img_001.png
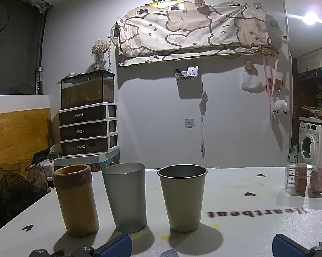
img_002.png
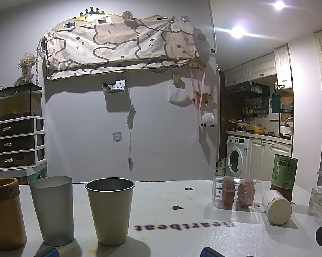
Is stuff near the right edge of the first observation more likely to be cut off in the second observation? no
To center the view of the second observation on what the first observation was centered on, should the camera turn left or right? left
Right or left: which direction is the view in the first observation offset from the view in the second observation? left
